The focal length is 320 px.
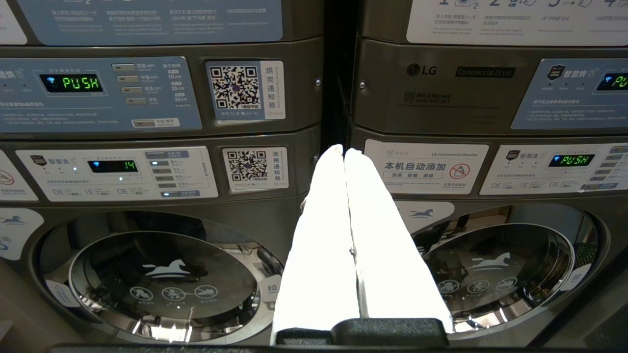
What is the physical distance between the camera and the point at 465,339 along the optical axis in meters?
0.88

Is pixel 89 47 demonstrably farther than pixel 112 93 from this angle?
No

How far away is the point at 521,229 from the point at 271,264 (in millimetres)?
527

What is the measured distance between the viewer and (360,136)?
1.661 feet

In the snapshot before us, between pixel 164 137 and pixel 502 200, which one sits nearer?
pixel 164 137

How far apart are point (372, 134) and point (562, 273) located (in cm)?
63.8

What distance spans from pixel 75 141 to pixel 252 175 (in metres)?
0.26

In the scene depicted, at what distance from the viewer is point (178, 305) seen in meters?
0.78

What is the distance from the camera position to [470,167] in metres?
0.52

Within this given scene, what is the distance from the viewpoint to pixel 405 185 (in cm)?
54.6

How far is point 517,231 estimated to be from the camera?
66.2 centimetres

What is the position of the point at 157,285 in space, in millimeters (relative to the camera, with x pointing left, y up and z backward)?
(356, -243, -735)

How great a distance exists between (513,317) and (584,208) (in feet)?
1.33

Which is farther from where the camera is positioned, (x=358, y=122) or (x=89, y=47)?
(x=358, y=122)

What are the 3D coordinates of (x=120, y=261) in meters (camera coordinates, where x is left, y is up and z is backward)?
(0.413, -0.176, -0.690)

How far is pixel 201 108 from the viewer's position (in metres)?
0.44

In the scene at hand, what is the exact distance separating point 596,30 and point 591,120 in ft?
0.46

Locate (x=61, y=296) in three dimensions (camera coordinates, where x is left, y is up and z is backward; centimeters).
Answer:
(58.9, -27.6, -75.0)

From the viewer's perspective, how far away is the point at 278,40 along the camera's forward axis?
1.302ft

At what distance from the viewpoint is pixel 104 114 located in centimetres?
43.7

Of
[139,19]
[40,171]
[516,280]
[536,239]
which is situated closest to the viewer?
[139,19]

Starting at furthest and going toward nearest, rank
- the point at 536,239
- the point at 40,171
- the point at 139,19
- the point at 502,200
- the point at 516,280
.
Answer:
1. the point at 516,280
2. the point at 536,239
3. the point at 502,200
4. the point at 40,171
5. the point at 139,19

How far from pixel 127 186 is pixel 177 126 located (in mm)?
154
